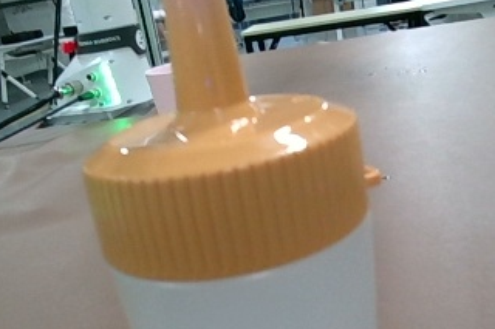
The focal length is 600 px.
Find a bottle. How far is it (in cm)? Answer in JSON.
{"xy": [229, 201], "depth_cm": 8.6}
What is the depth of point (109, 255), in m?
0.10
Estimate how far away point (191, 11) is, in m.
0.10
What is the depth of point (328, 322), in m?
0.10
